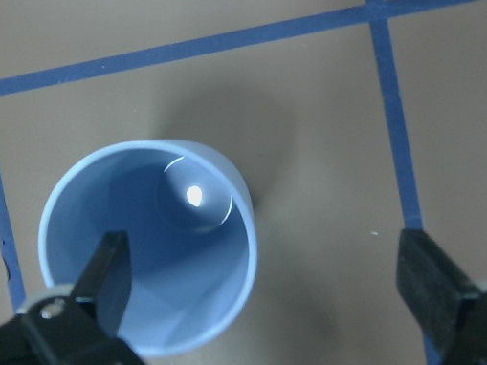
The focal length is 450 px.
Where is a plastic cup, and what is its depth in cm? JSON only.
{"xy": [175, 193], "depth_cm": 26.0}
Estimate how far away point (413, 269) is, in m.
0.132
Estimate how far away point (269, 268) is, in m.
0.262
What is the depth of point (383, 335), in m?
0.258
